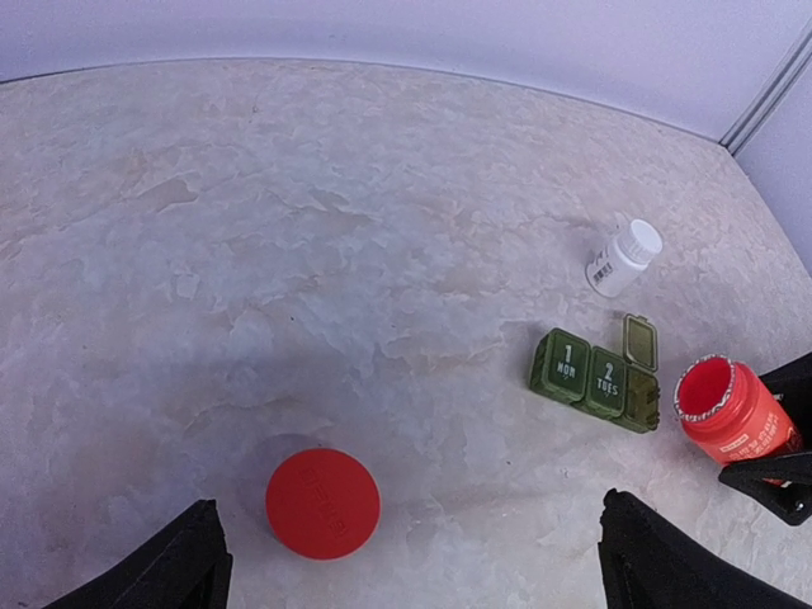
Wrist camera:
### Setting something down next to the red-orange bottle at (731, 415) but not between the red-orange bottle at (731, 415) and the round red cap at (322, 500), which side of the red-orange bottle at (731, 415) should it go, right or left?
right

### Which side of the small white bottle at (632, 248) do I nudge, left or right, so it ends up closer to the middle of the image?
right

### If the red-orange bottle at (731, 415) were pushed toward the right edge of the photo, would it get horizontally farther from the round red cap at (322, 500)?
yes

### Does the small white bottle at (632, 248) fail to be nearer the lens than the round red cap at (322, 500)?
yes

### Measuring distance in pixels from the image's bottom edge, which of the red-orange bottle at (731, 415) or the small white bottle at (632, 248) is closer?
the red-orange bottle

### If the camera fired its flash, would the red-orange bottle at (731, 415) catch more of that light than the small white bottle at (632, 248)?
yes

